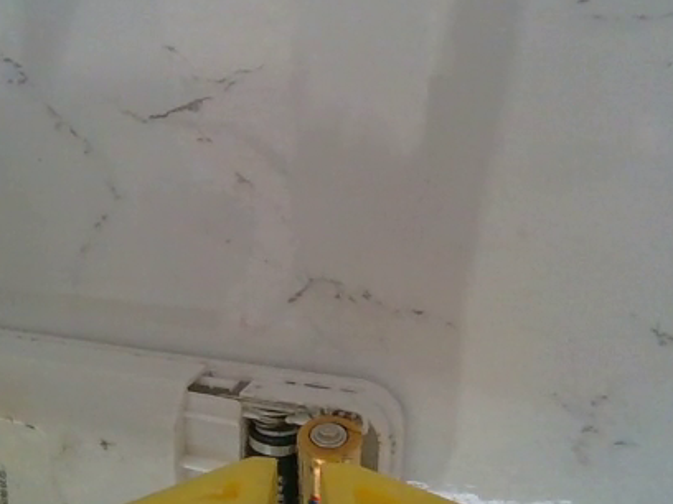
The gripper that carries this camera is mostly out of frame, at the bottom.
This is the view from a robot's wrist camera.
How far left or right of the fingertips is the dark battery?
Something like 0.5 centimeters left.

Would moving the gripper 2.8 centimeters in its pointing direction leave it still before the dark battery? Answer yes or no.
No.

